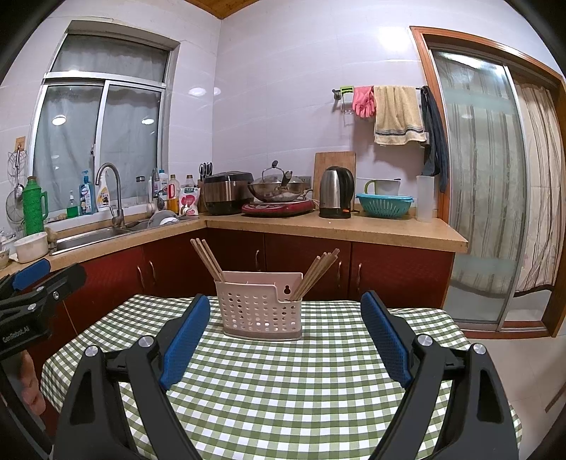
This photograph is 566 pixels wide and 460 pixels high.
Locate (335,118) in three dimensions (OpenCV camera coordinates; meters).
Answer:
(0.311, -0.733, 1.161)

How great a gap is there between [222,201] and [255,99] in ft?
2.93

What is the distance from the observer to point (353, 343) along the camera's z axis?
42.5 cm

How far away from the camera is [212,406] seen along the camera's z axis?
26.4 cm

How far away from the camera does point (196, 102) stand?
4.785 ft

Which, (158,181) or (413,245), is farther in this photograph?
(158,181)

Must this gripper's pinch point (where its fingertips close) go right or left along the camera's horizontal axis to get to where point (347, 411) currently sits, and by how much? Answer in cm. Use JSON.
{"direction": "right", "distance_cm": 9.8}

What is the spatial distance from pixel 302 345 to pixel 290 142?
126.0cm

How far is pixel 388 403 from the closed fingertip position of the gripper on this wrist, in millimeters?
316

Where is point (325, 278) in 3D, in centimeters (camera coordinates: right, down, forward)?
(15.2, 15.1, 79.8)

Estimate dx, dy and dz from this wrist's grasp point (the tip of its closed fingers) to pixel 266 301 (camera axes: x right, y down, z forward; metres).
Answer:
(-0.038, 0.091, 0.299)

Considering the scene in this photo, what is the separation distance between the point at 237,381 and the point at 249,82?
1.84m

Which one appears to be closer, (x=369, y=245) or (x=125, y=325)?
(x=125, y=325)

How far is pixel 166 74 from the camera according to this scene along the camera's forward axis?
120.5cm

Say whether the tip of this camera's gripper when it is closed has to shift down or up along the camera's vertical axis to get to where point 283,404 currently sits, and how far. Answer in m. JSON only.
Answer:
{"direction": "down", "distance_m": 0.236}

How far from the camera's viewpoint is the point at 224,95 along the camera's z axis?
152.5 centimetres

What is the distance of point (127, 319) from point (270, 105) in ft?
4.98

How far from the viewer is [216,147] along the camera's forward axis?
65.70 inches

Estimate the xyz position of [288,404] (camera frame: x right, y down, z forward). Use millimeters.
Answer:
(6, 271, 279)

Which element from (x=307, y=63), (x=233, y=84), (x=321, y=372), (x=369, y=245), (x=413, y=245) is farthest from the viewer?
(x=233, y=84)

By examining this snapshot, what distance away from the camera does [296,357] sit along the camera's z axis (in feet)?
1.31

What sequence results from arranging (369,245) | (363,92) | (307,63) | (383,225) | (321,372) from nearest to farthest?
(321,372) → (369,245) → (383,225) → (363,92) → (307,63)

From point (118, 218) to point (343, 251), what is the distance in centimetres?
118.2

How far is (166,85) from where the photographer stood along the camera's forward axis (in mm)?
1236

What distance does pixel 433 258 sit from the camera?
1.918 feet

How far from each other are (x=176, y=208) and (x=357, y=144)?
1.17 m

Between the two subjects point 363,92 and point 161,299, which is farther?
point 363,92
